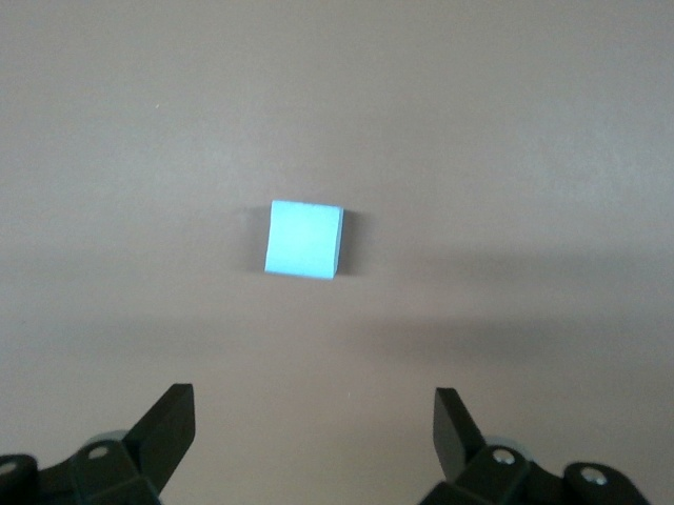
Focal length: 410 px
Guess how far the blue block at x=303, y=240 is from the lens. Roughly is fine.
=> 35cm
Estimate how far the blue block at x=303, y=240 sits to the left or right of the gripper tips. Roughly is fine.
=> left by 2cm
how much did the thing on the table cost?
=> i can't tell its price from a photo.
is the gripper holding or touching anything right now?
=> no, its fingers are open and not touching anything.
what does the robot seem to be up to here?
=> it looks like it may be about to pick up the light blue block, though the photo alone can't confirm that.
